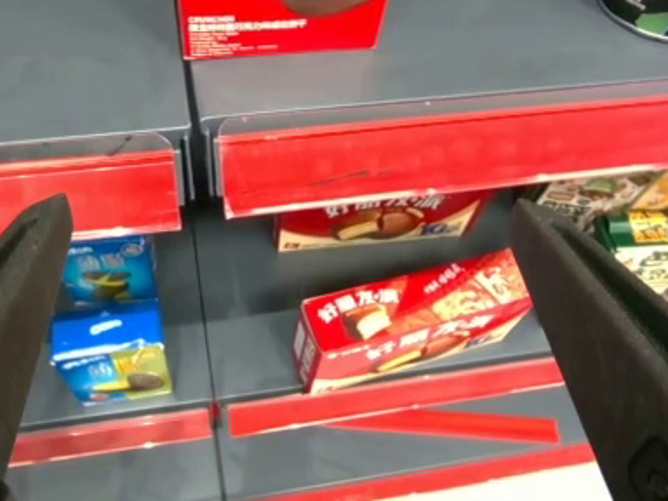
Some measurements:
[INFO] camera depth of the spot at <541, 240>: 11.8 centimetres
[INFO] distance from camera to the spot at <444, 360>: 63.0 centimetres
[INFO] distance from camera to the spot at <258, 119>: 24.8 centimetres
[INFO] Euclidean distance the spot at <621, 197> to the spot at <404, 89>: 49.8 centimetres
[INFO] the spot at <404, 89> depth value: 26.7 centimetres
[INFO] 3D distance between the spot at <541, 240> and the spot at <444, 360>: 53.1 centimetres
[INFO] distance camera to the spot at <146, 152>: 24.1 centimetres
